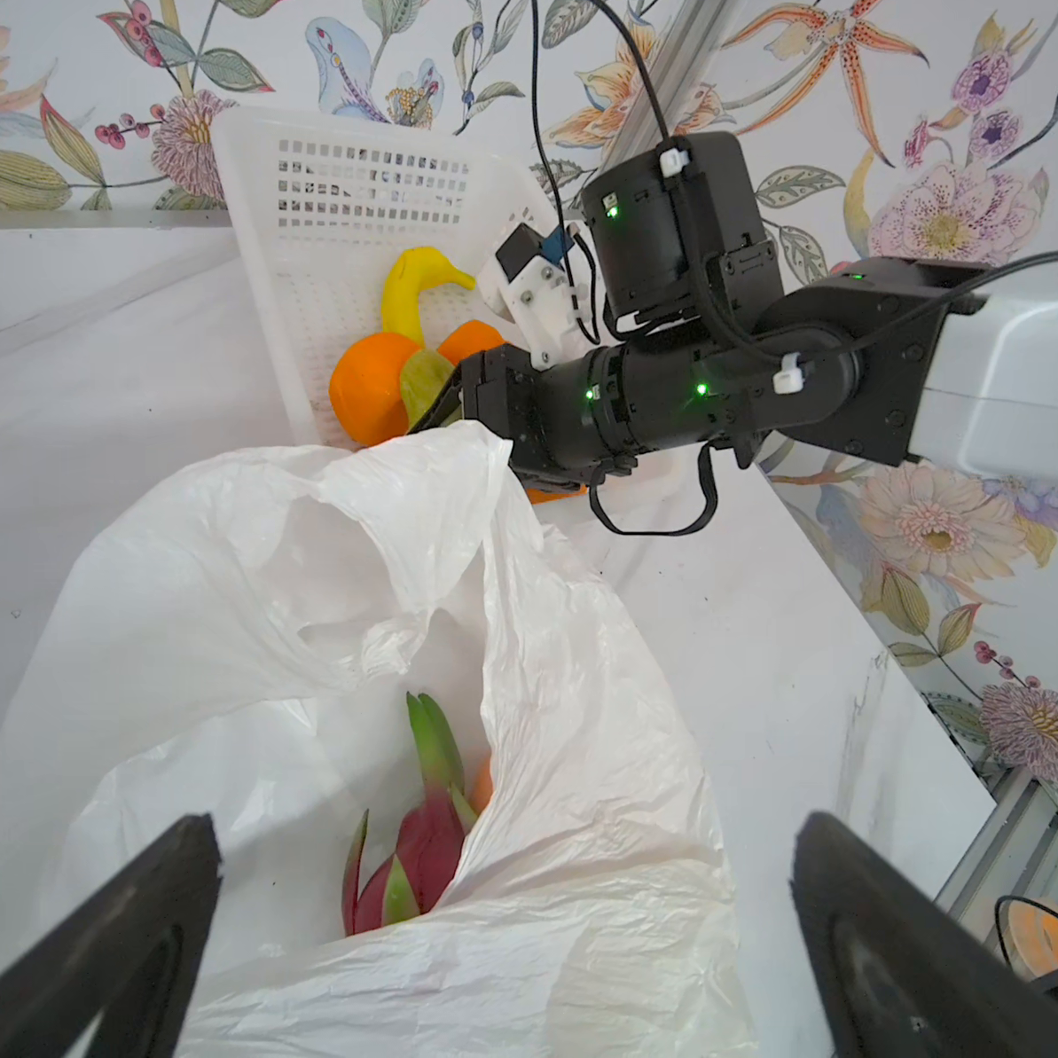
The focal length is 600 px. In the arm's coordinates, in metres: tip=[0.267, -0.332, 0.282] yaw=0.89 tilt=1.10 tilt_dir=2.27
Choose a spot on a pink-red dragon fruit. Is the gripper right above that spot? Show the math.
Pink-red dragon fruit: at (426, 842)
Going straight down, the gripper lands at: (310, 922)
Gap right in the picture: about 0.046 m
Gap up in the picture: about 0.029 m
Picture right, in the arm's axes = (cos(yaw), sin(yaw)) = (cos(0.89), sin(0.89)) = (0.629, 0.777)
Picture up, in the arm's axes = (-sin(yaw), cos(yaw)) = (-0.777, 0.629)
Move = gap right * picture right + gap up * picture up = 0.046 * (0.629, 0.777) + 0.029 * (-0.777, 0.629) = (0.006, 0.054) m
Target = tip + move = (0.267, -0.332) + (0.006, 0.054) = (0.273, -0.278) m
Length of the move = sqrt(0.006^2 + 0.054^2) = 0.054 m
Lined up (within 0.02 m)? 0.054 >= 0.02, so no
